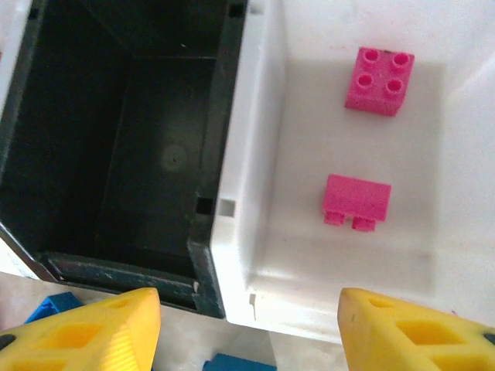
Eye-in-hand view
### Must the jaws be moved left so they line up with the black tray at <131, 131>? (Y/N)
Y.

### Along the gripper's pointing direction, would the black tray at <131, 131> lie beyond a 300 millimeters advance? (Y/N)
N.

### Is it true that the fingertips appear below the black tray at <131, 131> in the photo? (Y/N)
Y.

